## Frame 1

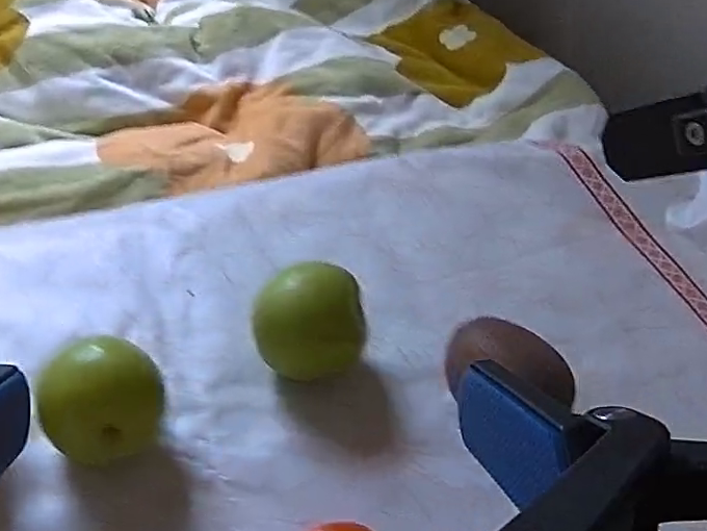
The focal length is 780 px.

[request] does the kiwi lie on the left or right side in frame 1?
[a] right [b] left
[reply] a
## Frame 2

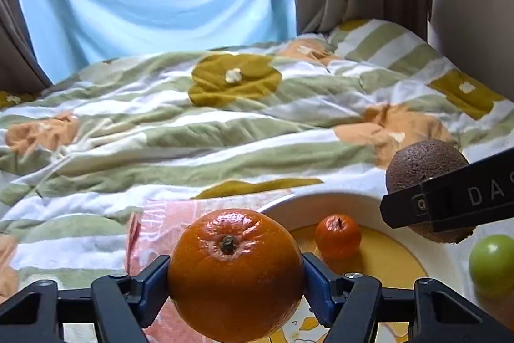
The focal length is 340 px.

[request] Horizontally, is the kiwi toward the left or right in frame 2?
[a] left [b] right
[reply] b
